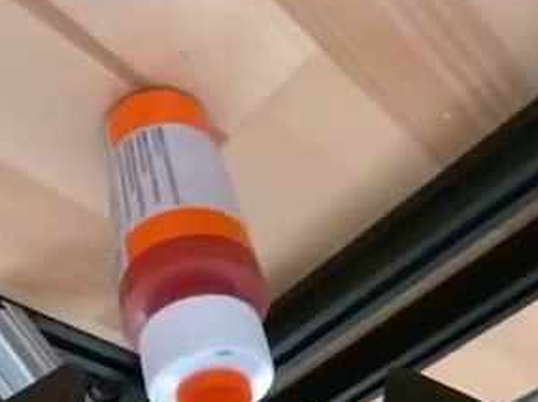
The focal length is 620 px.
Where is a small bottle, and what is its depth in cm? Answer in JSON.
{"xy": [193, 293], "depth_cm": 13.4}
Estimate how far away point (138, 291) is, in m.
0.14
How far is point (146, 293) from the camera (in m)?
0.14
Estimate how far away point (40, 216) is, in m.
0.22
